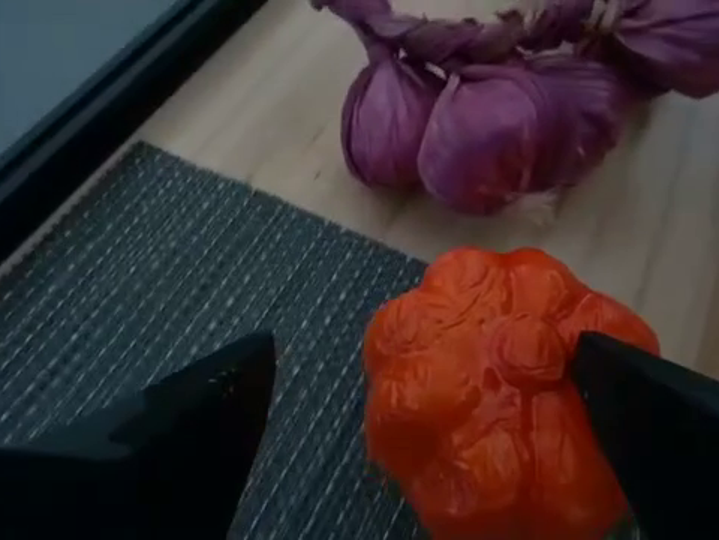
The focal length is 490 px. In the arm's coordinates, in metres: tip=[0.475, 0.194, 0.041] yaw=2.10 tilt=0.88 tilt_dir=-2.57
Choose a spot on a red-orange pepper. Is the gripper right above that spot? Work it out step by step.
Red-orange pepper: at (501, 381)
Going straight down, the gripper lands at: (436, 359)
Offset right in the picture ≈ 0.013 m
Offset up in the picture ≈ -0.007 m
Picture right, in the arm's axes = (cos(yaw), sin(yaw)) = (cos(2.10), sin(2.10)) = (-0.505, 0.863)
Picture up, in the arm's axes = (-sin(yaw), cos(yaw)) = (-0.863, -0.505)
Move = offset right × picture right + offset up × picture up = 0.013 × (-0.505, 0.863) + (-0.007) × (-0.863, -0.505) = (-0.001, 0.015) m
New position = tip + move = (0.475, 0.194) + (-0.001, 0.015) = (0.474, 0.209) m
Length of the move = √((-0.001)² + 0.015²) = 0.015 m
Lined up (within 0.02 m)? 0.015 < 0.02, so yes
